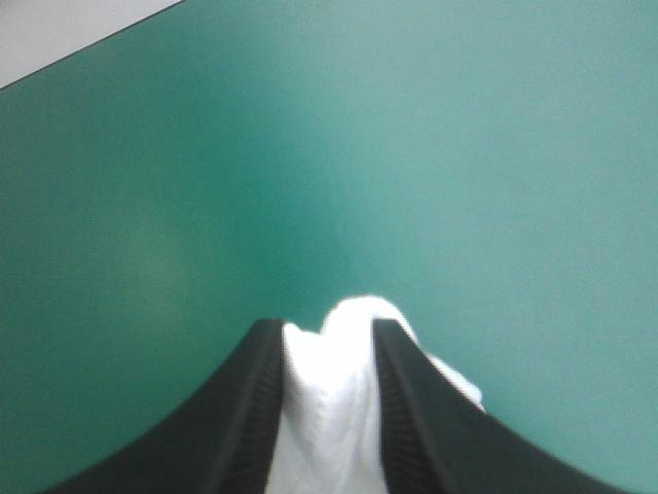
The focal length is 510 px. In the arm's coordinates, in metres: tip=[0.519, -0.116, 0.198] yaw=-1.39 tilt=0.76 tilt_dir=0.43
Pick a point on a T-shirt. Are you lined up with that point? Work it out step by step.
T-shirt: at (330, 412)
Where the gripper would land, going straight down: (331, 355)
Error right in the image ≈ -0.001 m
Error up in the image ≈ -0.012 m
Image right, in the arm's axes = (cos(yaw), sin(yaw)) = (cos(-1.39), sin(-1.39)) = (0.180, -0.984)
Image up, in the arm's axes = (-sin(yaw), cos(yaw)) = (0.984, 0.180)
Move = error right × image right + error up × image up = -0.001 × (0.180, -0.984) + (-0.012) × (0.984, 0.180) = (-0.012, -0.001) m
New position = tip + move = (0.519, -0.116) + (-0.012, -0.001) = (0.507, -0.117) m
Distance to move = √((-0.012)² + (-0.001)²) = 0.012 m
Lined up (within 0.02 m)? 0.012 < 0.02, so yes
